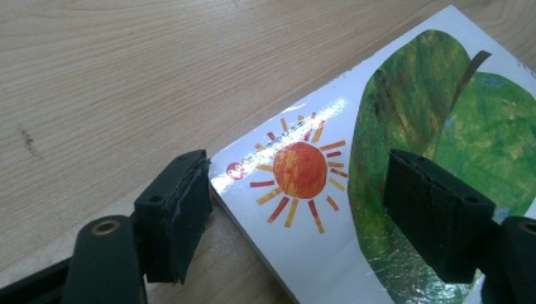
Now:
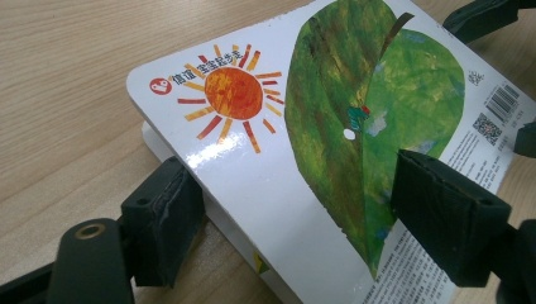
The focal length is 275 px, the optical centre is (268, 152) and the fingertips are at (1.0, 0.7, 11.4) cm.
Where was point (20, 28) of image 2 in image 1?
[104, 45]
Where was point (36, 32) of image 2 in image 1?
[116, 49]
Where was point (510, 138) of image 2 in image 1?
out of view
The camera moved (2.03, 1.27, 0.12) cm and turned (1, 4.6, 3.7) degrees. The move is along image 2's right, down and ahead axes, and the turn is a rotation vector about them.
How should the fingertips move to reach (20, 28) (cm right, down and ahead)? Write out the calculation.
Same point in image 1: (104, 45)
Lens distortion: small
With the camera's turn undone = (104, 45) rotated by (-1, -4.6, -3.7) degrees = (67, 57)
Disparity in x = 67 - 20 = 47 px
Pixels from centre = 67 - 268 = -201 px
Depth = (focal length * move right - pixels from centre * move ahead) / disparity = (275 * 2.03 - (-201) * 0.12) / 47 = (558.25 - (-24.12)) / 47 = 582.37 / 47 = 12.4 cm
Right of the camera = (x - centre x) * depth / focal length = (20 - 268) * 12.4 / 275 = -11.2 cm
Down from the camera = (y - centre y) * depth / focal length = (28 - 152) * 12.4 / 275 = -5.6 cm
Offset = (right, down, depth) - fingertips = (-11.2, -5.6, 12.4) - (1.0, 0.7, 11.4) = (-12.2, -6.3, 1.0) cm
If I closed now, would that point be between the fingertips? no
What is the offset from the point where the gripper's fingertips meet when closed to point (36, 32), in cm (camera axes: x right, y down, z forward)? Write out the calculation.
Same point in image 1: (116, 49)
Lens distortion: small
With the camera's turn undone = (116, 49) rotated by (-1, -4.6, -3.7) degrees = (80, 61)
Disparity in x = 80 - 36 = 44 px
Pixels from centre = 80 - 268 = -188 px
Depth = (focal length * move right - pixels from centre * move ahead) / disparity = (275 * 2.03 - (-188) * 0.12) / 44 = (558.25 - (-22.56)) / 44 = 580.81 / 44 = 13.2 cm
Right of the camera: about -11.3 cm
Down from the camera: about -5.8 cm
Offset = (right, down, depth) - fingertips = (-11.3, -5.8, 13.2) - (1.0, 0.7, 11.4) = (-12.3, -6.5, 1.8) cm
If I closed now, would that point be between the fingertips? no
